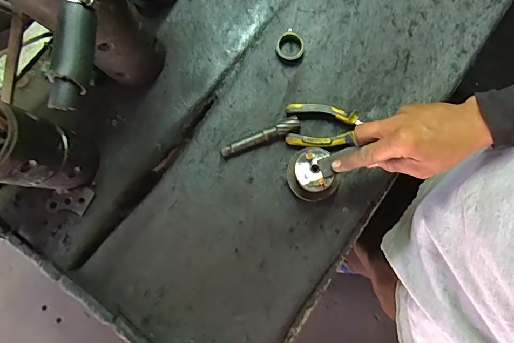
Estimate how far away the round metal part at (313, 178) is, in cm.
47.2
